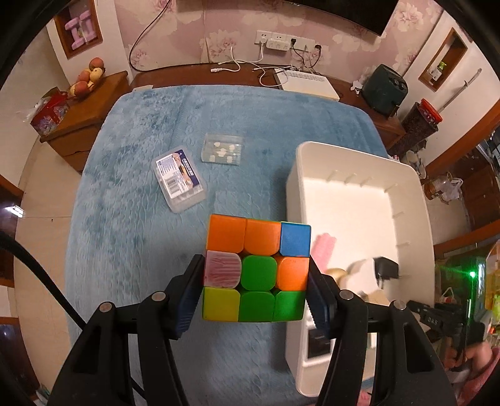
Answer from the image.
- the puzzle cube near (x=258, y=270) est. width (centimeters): 1.7
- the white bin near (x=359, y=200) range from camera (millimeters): 309
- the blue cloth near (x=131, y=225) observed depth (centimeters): 24.9
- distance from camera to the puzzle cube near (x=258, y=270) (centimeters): 8.9
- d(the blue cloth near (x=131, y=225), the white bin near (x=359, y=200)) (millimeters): 383
